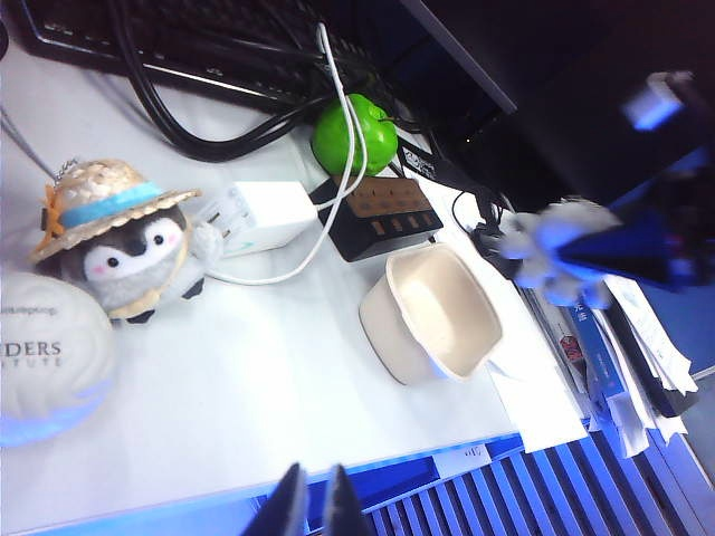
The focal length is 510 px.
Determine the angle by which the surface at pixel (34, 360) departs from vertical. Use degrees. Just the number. 72
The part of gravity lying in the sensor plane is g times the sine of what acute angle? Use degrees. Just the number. 61
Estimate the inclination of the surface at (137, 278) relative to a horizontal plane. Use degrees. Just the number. 60
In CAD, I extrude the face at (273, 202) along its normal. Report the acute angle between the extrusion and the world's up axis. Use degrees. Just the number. 3
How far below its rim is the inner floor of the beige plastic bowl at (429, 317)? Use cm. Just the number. 4.8
